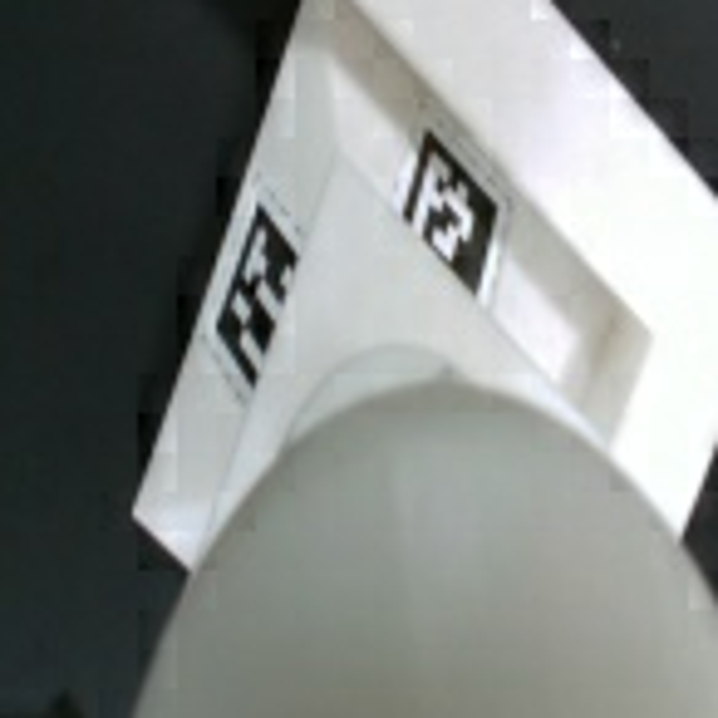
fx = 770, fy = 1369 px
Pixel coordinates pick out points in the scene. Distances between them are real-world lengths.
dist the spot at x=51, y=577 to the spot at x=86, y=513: 0.5 in
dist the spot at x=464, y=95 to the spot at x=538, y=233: 1.3 in
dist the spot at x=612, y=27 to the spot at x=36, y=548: 6.4 in
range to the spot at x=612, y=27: 7.5 in
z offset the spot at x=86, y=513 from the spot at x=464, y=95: 1.5 in
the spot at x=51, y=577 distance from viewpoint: 8.0 in
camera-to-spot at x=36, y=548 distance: 7.9 in
